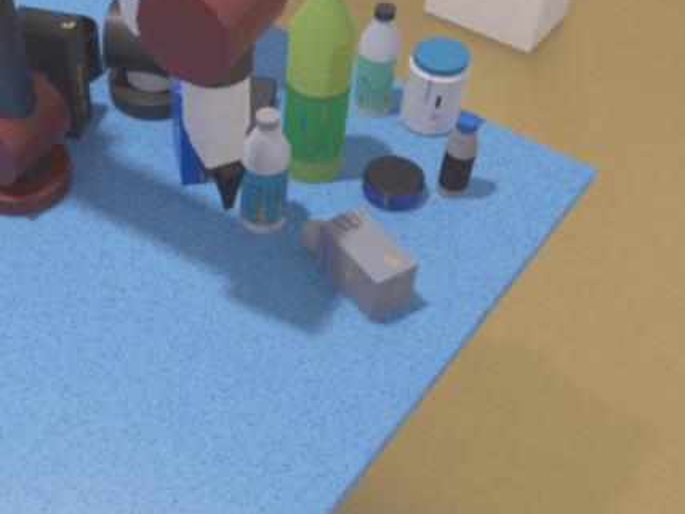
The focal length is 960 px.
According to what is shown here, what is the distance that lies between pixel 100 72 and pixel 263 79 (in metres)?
0.267

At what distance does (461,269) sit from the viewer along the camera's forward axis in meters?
1.298

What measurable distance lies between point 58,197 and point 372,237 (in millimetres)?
441

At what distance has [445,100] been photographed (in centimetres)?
142.8

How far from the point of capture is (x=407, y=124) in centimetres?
147.8

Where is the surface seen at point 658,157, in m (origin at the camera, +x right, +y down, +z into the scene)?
(0.840, -0.265, 2.716)

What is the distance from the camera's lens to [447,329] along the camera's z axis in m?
1.227

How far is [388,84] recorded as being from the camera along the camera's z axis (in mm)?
1455

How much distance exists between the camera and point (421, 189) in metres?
1.357

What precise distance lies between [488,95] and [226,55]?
2.008 meters

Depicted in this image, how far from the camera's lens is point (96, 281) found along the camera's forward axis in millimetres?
1221

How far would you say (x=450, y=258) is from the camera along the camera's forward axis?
1310 mm

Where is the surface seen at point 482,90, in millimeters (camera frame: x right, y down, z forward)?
(399, -479, 2855)

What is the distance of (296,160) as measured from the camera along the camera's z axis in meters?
1.358

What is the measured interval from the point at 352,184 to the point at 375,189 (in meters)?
0.059

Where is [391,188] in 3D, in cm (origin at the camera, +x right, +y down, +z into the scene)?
(6.6, -9.4, 134.2)
